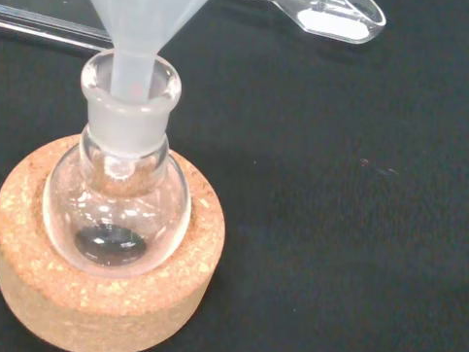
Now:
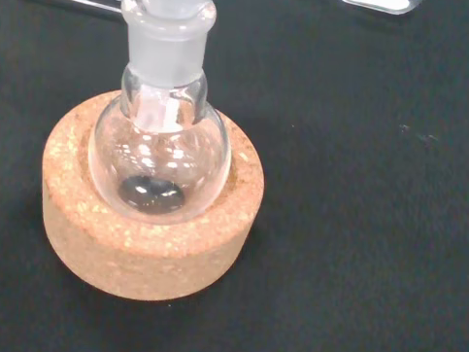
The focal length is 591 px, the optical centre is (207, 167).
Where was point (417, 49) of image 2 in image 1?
[376, 79]
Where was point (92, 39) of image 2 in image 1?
[50, 74]
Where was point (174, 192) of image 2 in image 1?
[133, 244]
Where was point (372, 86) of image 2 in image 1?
[333, 118]
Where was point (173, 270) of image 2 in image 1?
[132, 327]
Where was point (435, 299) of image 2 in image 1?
[397, 341]
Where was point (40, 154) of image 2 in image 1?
out of view
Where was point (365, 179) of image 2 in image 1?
[327, 216]
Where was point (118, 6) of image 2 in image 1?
[78, 39]
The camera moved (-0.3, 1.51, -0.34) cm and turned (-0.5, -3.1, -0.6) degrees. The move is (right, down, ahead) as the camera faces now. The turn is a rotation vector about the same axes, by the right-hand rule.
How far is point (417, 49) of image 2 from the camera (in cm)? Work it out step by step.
In image 1: (376, 79)
Lens distortion: small
With the camera's turn undone = (376, 79) rotated by (0.5, 3.1, 0.6) degrees = (412, 74)
Disparity in y = 74 - 49 = 25 px
Pixels from centre = 74 - 167 = -93 px
Depth = (focal length * move down - pixels from centre * move ahead) / disparity = (591 * 1.51 - (-93) * (-0.34)) / 25 = (892.41 - 31.62) / 25 = 860.79 / 25 = 34.4 cm
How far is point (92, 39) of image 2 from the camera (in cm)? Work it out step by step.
In image 1: (50, 74)
Lens distortion: small
With the camera's turn undone = (50, 74) rotated by (0.5, 3.1, 0.6) degrees = (85, 68)
Disparity in y = 68 - 39 = 29 px
Pixels from centre = 68 - 167 = -99 px
Depth = (focal length * move down - pixels from centre * move ahead) / disparity = (591 * 1.51 - (-99) * (-0.34)) / 29 = (892.41 - 33.66) / 29 = 858.75 / 29 = 29.6 cm
